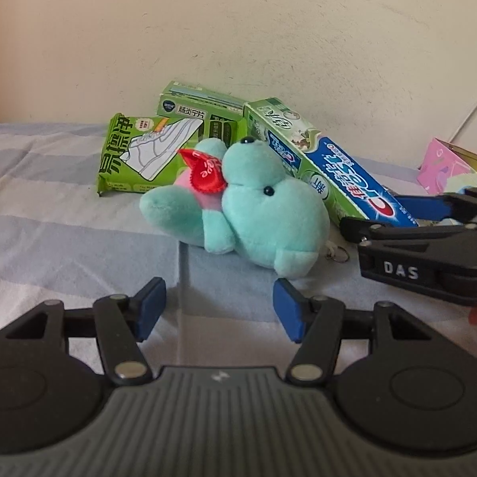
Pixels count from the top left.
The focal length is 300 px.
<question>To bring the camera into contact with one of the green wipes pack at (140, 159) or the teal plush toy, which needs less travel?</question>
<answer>the teal plush toy</answer>
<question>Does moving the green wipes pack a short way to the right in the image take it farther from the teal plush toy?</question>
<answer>no</answer>
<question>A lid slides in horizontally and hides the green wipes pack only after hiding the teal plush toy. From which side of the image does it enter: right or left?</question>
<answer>right</answer>
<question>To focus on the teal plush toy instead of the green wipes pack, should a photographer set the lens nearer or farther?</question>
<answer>nearer</answer>
